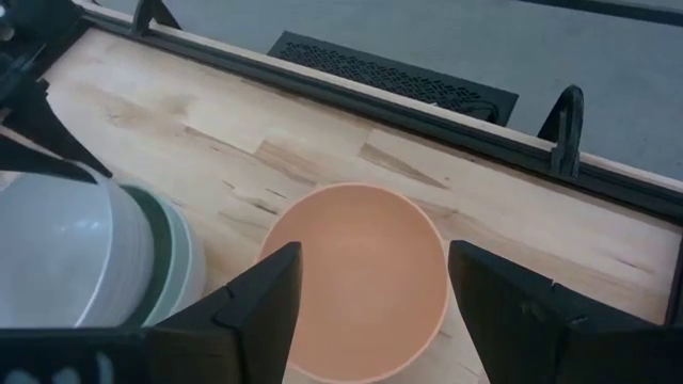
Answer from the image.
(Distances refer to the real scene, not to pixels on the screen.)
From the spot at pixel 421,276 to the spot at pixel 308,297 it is 11 centimetres.
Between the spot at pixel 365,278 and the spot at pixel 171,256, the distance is 17 centimetres.
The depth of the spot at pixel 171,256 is 28 centimetres.
